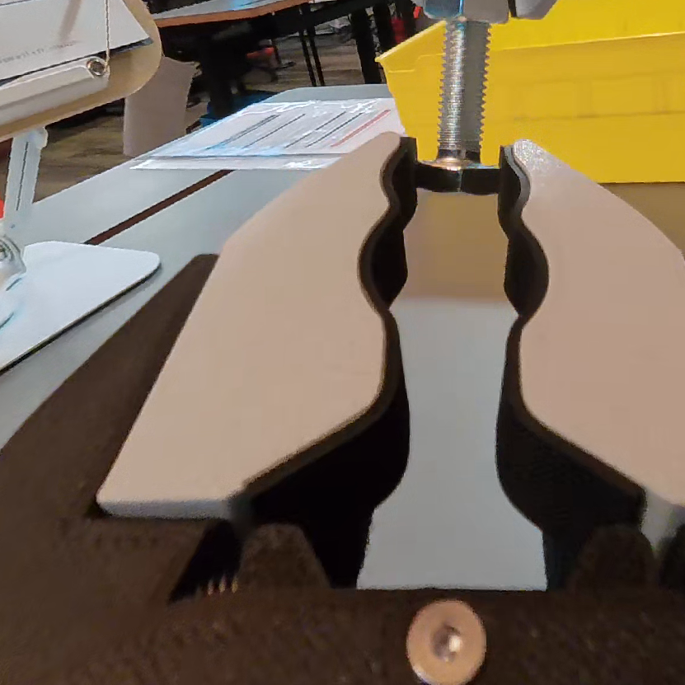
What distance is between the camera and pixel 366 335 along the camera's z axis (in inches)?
3.33

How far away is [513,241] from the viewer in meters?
0.097

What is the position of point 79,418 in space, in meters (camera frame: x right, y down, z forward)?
(-0.027, 0.006, 0.082)

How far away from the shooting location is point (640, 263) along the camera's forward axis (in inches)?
3.41

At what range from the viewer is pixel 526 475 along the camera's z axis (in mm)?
76

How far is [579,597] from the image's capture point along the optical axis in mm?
56

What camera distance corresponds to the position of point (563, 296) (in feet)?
0.275

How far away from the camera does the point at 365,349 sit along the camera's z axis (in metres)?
0.082

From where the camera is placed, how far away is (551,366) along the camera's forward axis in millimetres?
77

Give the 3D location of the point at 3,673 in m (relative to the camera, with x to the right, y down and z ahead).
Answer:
(-0.025, 0.024, 0.065)

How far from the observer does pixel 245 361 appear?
0.084 m
